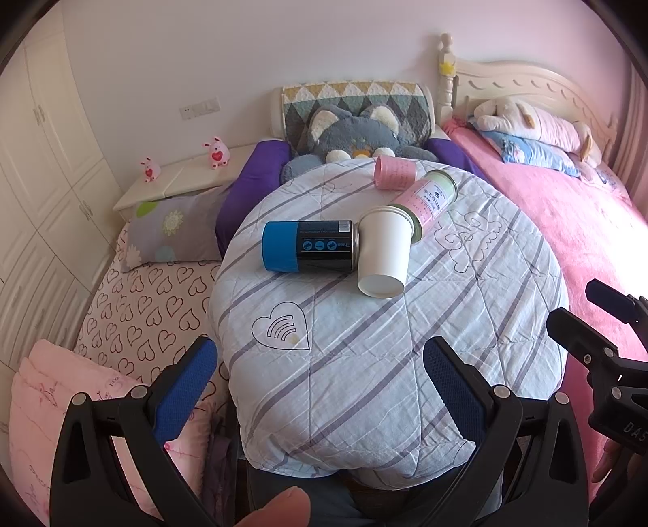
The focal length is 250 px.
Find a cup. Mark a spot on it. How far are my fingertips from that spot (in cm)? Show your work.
Where the fingertips would meet: at (317, 332), depth ≈ 13.1 cm
Cup: at (385, 227), depth ≈ 28.0 cm
Ahead = object depth - fingertip depth = 28.0 - 13.1 = 14.9 cm
Right of the fingertips ≈ 7.8 cm
Down from the fingertips ≈ -8.0 cm
Distance = √(ahead² + right² + down²) = √(14.9² + 7.8² + (-8.0)²) = 18.6 cm
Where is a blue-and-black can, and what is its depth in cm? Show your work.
Position in the image: (291, 246)
Edge pixels: (261, 246), (358, 246)
Size in the image = 358 - 261 = 97 px
Actual size ≈ 11.3 cm
Depth = focal length · actual size / size in the image = 250 · 11.3 / 97 = 29.1 cm
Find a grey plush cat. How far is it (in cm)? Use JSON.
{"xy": [338, 136], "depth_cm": 89.4}
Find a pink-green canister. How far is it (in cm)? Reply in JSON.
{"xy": [428, 198], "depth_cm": 31.2}
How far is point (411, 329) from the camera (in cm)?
26.0
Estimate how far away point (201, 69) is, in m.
0.90
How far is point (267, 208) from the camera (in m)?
0.43
